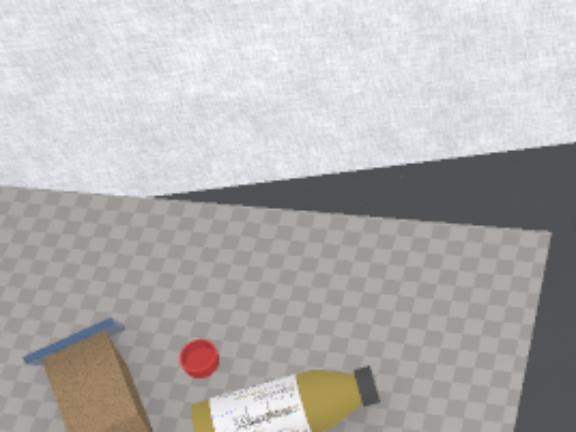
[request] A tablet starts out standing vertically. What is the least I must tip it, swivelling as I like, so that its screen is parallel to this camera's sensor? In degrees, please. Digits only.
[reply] 50
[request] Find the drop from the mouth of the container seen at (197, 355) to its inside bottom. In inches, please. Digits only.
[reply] 0.4
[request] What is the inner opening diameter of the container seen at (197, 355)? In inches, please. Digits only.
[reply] 1.1
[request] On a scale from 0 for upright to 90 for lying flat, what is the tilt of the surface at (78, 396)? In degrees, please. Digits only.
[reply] 90
